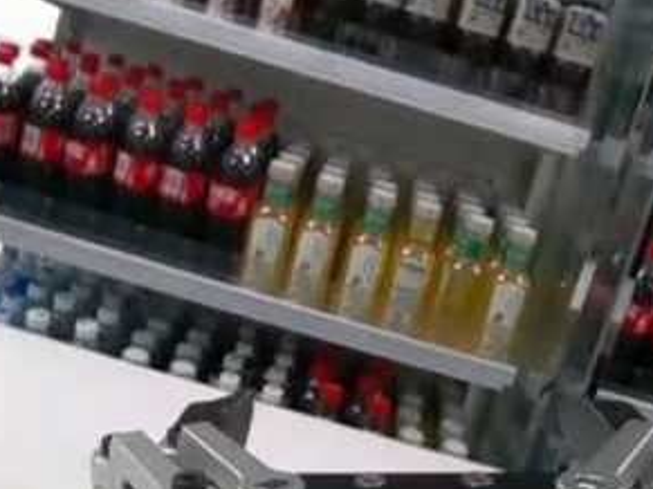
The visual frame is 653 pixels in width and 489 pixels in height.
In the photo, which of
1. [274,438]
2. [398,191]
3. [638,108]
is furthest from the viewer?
[398,191]

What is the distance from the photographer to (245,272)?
108.0 centimetres

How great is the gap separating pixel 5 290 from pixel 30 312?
9.9 centimetres

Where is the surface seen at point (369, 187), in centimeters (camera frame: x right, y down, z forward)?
(6.5, -8.7, 111.7)

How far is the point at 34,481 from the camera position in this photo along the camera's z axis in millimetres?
443

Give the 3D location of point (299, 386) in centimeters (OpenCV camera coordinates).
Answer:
(-4.1, 22.0, 116.1)

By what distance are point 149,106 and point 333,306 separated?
15.36 inches

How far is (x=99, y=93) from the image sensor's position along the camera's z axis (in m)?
1.073

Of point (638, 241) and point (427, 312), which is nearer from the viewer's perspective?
point (638, 241)

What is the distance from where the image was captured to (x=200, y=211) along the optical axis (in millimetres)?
1075

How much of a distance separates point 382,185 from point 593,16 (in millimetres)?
383

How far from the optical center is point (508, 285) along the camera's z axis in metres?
1.059

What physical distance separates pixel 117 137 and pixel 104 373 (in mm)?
556

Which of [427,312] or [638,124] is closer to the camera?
[638,124]

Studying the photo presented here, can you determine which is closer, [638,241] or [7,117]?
[638,241]

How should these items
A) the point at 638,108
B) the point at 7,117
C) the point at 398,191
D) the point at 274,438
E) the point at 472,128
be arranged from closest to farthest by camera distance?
the point at 274,438 < the point at 638,108 < the point at 7,117 < the point at 398,191 < the point at 472,128

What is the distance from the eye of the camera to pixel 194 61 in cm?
132.5

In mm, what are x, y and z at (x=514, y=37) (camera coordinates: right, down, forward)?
(268, -294, 1030)

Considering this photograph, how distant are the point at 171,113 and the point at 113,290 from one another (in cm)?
34.7

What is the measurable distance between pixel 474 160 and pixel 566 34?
36.5cm

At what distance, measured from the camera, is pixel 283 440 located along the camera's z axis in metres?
0.558

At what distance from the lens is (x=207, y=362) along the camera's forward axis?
1.201 meters

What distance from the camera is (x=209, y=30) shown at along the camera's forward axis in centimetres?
101.4
